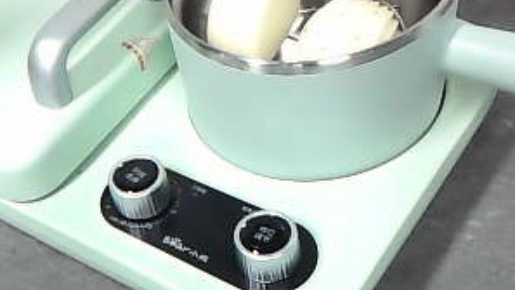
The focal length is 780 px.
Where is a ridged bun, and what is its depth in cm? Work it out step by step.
Location: (349, 28)
Endpoints: (280, 54), (391, 6)
Apparent size = √((391 − 280)² + (54 − 6)²) = 121 px
True size ≈ 6.6 cm
Distance from the camera = focal length × true size / apparent size = 780 × 6.6 / 121 = 42.5 cm
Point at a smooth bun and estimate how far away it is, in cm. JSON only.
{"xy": [250, 11], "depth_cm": 43.8}
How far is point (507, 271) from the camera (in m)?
0.448
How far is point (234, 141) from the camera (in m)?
0.442
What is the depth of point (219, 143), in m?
0.455
